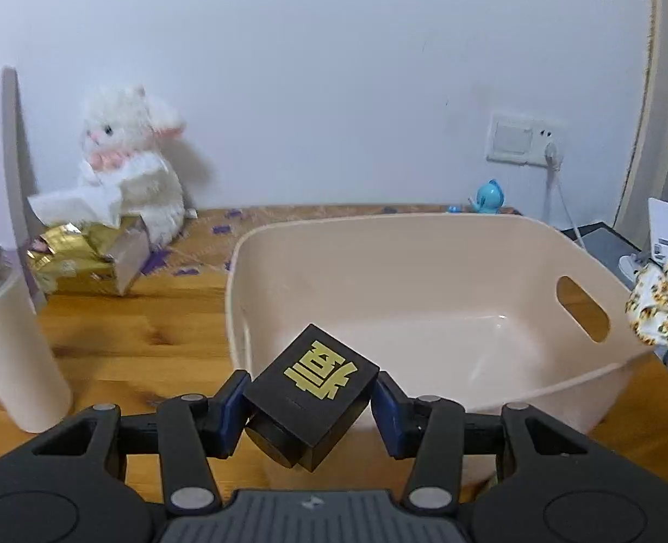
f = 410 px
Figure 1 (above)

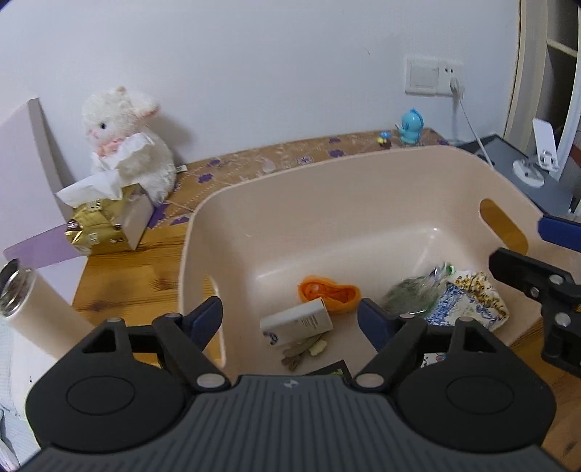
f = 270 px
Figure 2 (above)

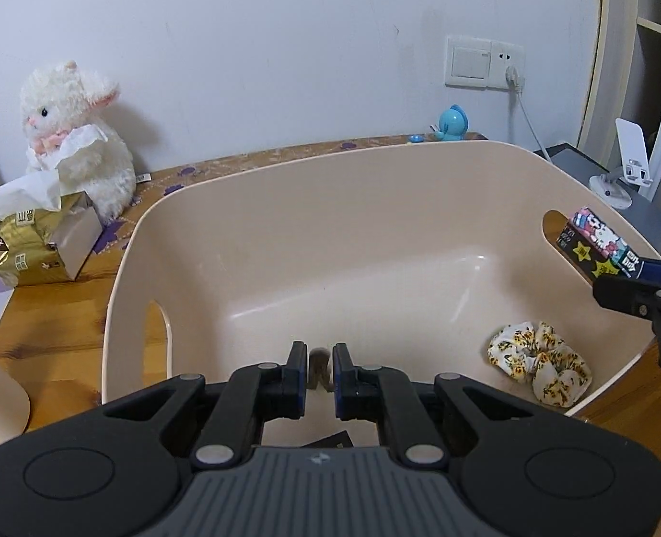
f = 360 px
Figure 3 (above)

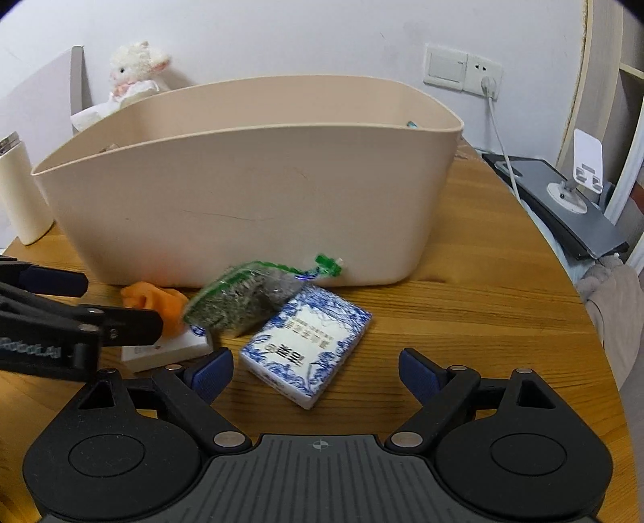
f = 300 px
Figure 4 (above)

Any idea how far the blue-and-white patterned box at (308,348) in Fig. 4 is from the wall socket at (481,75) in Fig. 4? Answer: Looks like 64.6 cm.
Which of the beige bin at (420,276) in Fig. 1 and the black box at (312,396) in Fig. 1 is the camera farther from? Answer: It would be the beige bin.
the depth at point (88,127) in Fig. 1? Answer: 44.1 cm from the camera.
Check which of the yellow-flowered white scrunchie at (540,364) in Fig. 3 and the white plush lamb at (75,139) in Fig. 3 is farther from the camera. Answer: The white plush lamb is further away.
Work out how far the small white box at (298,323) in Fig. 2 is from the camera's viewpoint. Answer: That's 22.8 cm.
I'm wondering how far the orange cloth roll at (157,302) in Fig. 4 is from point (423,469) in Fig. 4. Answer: Somewhere around 16.1 cm.
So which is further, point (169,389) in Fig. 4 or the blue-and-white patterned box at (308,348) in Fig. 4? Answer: The blue-and-white patterned box at (308,348) in Fig. 4 is farther.
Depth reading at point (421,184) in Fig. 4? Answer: It's 14.4 cm away.
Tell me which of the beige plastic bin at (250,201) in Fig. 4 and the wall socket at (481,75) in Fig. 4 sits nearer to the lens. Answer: The beige plastic bin, by the look of it.
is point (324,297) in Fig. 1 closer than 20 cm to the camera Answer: No.
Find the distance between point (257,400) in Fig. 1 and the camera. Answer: Point (257,400) in Fig. 1 sits about 12.4 cm away.
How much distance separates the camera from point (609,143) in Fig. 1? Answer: 68.1 cm or so.
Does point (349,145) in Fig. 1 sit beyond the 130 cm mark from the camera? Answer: No.
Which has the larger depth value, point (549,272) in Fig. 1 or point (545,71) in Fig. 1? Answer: It would be point (545,71) in Fig. 1.
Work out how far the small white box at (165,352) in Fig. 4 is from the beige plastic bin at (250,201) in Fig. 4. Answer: Best guess: 10.1 cm.
